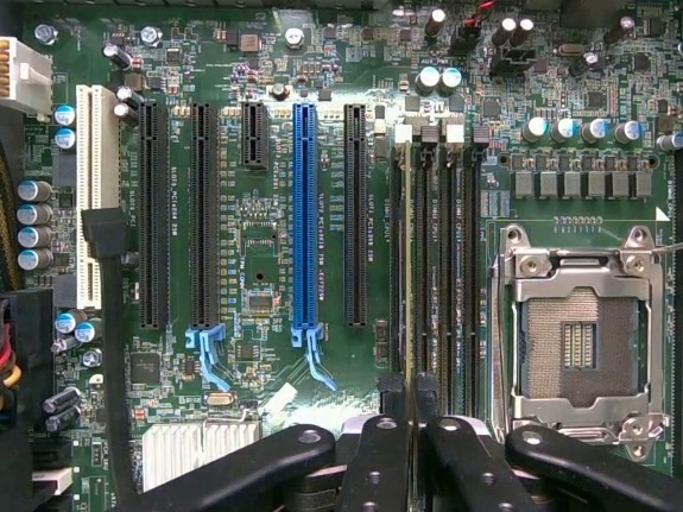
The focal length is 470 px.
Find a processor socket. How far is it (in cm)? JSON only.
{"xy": [576, 314], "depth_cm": 19.9}
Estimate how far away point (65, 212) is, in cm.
19.1
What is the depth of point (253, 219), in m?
0.195
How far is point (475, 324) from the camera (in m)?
0.198
